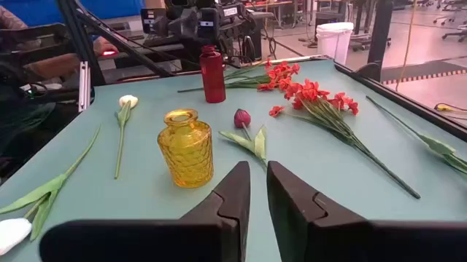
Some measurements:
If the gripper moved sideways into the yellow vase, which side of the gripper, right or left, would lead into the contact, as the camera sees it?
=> Left.
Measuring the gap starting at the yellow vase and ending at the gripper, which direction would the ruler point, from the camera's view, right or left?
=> Right.
